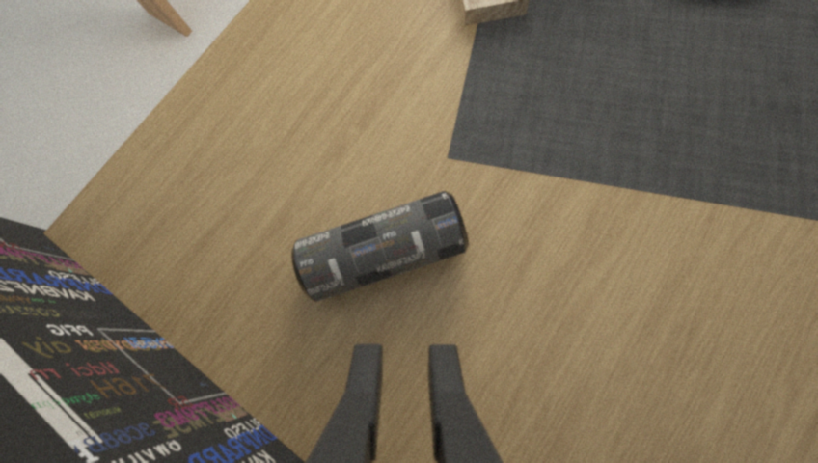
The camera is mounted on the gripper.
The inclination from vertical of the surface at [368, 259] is 59°.
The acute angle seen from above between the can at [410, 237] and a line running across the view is 17°.
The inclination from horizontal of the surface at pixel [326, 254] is 1°.
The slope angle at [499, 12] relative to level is 90°.
